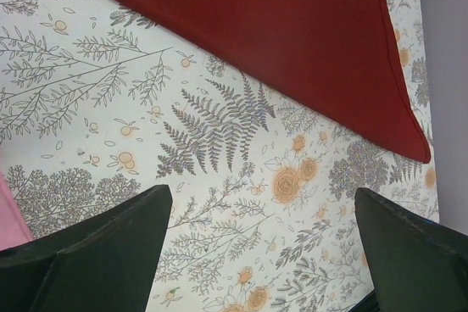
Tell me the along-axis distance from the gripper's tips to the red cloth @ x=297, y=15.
roughly 12.2 in
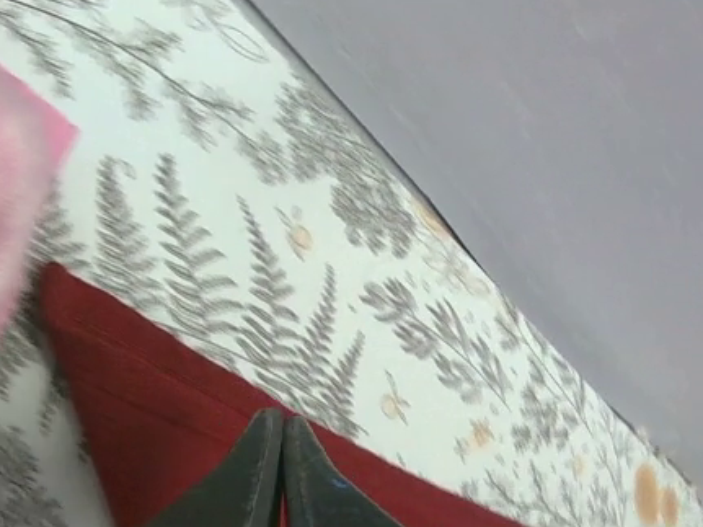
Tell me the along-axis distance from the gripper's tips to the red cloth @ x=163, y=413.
roughly 0.7 in
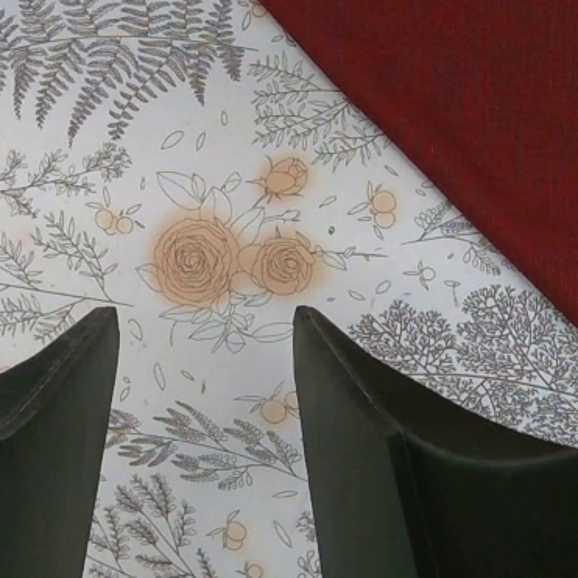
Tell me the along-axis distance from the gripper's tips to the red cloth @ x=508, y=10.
roughly 6.3 in
